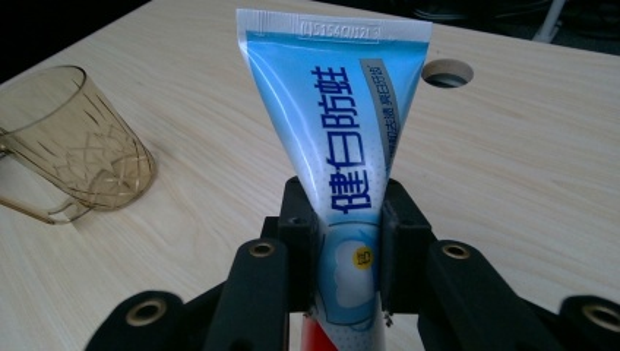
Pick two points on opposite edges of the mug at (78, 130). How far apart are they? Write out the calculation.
Physical size ≈ 12.6 cm
Endpoints: (78, 68), (78, 217)
Size in pixels = 217 − 68 = 149 px
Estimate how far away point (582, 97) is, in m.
0.265
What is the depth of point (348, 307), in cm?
8.3
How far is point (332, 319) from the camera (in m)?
0.084
